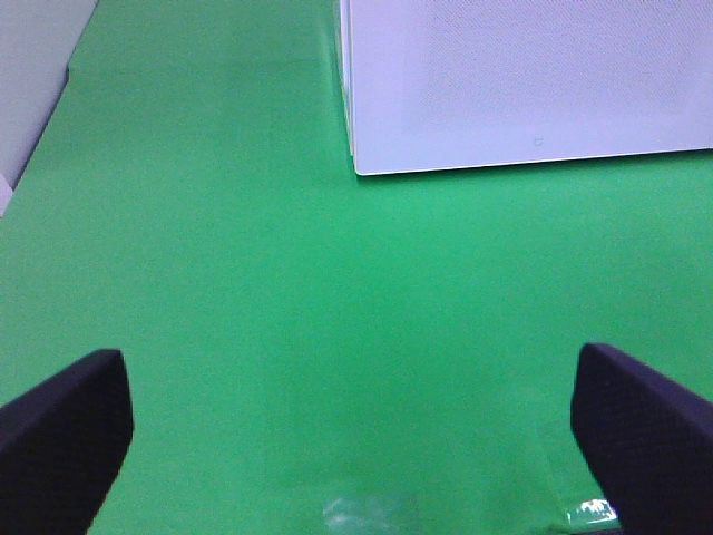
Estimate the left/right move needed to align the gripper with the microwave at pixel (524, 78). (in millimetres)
Right: 154 millimetres
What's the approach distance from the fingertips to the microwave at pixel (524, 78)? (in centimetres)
~39.7 centimetres
